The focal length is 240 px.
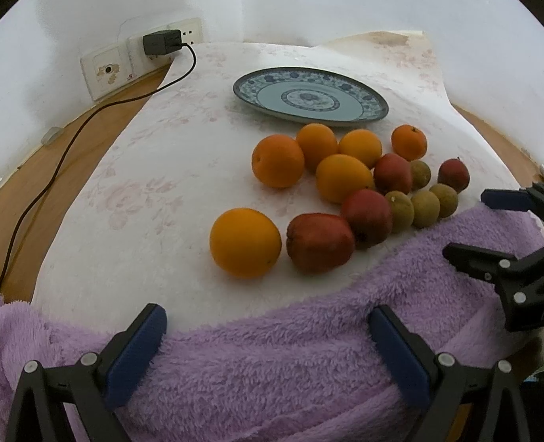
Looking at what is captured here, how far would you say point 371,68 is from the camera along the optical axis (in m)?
0.41

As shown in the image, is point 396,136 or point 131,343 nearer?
point 131,343

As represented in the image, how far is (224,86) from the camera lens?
29.0cm

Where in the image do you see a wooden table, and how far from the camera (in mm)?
[91, 134], 231 mm

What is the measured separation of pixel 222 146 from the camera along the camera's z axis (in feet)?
0.64

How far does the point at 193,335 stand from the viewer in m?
0.10

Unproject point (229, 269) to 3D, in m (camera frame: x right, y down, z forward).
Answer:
(-0.020, 0.022, 0.108)

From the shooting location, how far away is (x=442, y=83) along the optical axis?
348 millimetres

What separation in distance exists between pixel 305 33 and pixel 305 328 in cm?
59.7

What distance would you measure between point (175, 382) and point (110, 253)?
9.6 centimetres

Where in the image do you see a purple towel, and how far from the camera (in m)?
(277,372), 0.079 m

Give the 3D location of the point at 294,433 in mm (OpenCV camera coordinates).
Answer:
(9, 77, 63)

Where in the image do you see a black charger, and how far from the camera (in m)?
(161, 43), 0.289 m

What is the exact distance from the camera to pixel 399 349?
7.2 centimetres

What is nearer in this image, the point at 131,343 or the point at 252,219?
the point at 131,343

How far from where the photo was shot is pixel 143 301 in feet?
0.36

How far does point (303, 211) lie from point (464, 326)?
120mm

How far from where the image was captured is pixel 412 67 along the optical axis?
0.37 m

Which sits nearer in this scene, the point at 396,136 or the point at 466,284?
the point at 466,284

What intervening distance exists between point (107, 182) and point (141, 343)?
0.15m

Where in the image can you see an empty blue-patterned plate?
[262, 104]
